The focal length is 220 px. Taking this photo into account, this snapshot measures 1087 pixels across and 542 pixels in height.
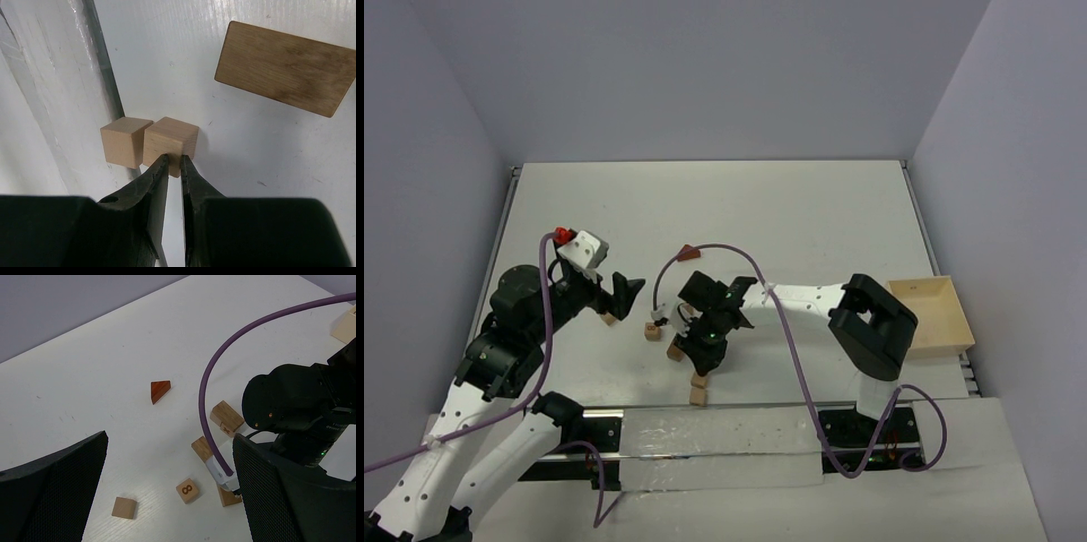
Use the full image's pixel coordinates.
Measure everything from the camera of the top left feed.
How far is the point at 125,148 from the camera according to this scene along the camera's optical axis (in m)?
0.162

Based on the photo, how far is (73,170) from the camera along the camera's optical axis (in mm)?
243

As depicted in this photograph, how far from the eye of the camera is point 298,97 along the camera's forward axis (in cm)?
10.3

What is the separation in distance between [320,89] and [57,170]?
0.317m

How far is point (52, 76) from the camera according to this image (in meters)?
0.202

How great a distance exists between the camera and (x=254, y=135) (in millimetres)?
149

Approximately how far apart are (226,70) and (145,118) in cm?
9.0

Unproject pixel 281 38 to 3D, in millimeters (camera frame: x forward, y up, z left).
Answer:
(97, 42, -44)

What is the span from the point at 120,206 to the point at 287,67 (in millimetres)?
92

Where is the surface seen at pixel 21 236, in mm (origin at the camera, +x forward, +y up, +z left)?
(31, -15, 23)

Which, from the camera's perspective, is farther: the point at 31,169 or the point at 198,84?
the point at 31,169

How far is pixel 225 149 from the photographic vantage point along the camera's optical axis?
162mm

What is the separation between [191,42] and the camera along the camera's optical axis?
143 millimetres

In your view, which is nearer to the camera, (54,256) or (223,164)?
(54,256)

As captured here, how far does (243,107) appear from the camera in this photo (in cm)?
14.5

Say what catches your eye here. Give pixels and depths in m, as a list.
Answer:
- tan cube (172, 136): 0.147 m

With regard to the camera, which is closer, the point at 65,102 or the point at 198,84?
the point at 198,84

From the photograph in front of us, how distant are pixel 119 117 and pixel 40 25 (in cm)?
10.3
